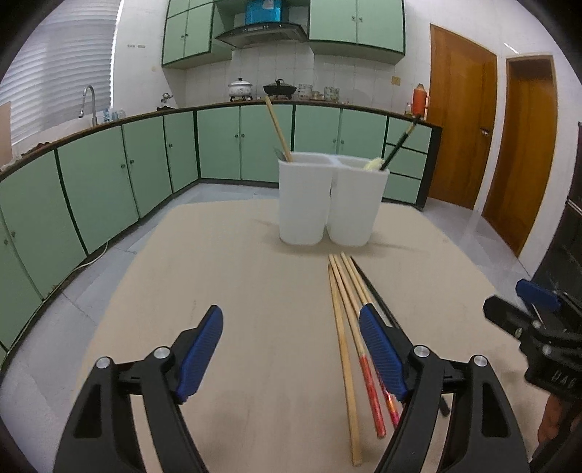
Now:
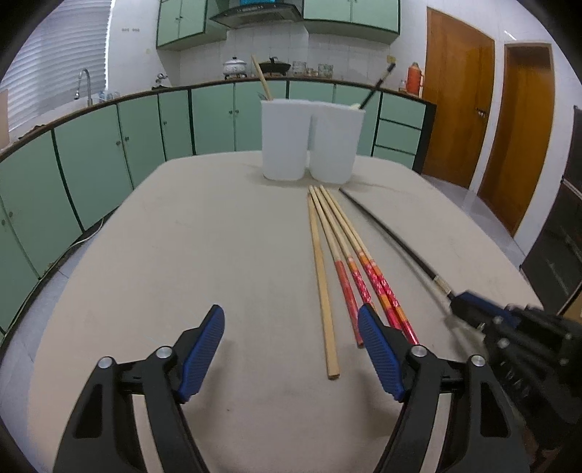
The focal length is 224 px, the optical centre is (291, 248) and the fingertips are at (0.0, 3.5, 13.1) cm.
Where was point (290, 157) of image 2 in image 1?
[308, 222]
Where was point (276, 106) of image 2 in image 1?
[296, 169]
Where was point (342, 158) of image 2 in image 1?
[362, 221]
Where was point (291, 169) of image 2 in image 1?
[310, 235]
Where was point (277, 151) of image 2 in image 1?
[295, 215]
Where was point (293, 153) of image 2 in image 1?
[312, 218]
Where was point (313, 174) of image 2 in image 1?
[331, 235]
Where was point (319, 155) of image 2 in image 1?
[339, 218]
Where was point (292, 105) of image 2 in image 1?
[311, 168]
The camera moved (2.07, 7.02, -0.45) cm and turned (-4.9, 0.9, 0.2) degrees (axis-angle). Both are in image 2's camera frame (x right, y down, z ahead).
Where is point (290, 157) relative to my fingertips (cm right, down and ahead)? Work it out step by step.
In image 1: (308, 222)
Lens distortion: too large to triangulate
Estimated depth: about 30.4 cm
Right of the camera: about -0.2 cm
Down from the camera: about -13.0 cm
From the fingertips = (right, down, depth) - fingertips = (-0.2, -13.0, 30.4) - (0.0, 3.5, 13.1) = (-0.2, -16.5, 17.3) cm
Between the fingers? no
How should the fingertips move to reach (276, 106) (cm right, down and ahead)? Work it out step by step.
In image 1: (296, 169)
Lens distortion: too large to triangulate
Estimated depth: about 25.0 cm
Right of the camera: about -1.9 cm
Down from the camera: about -18.5 cm
From the fingertips = (right, down, depth) - fingertips = (-1.9, -18.5, 25.0) - (0.0, 3.5, 13.1) = (-1.9, -22.0, 11.9) cm
Between the fingers? no
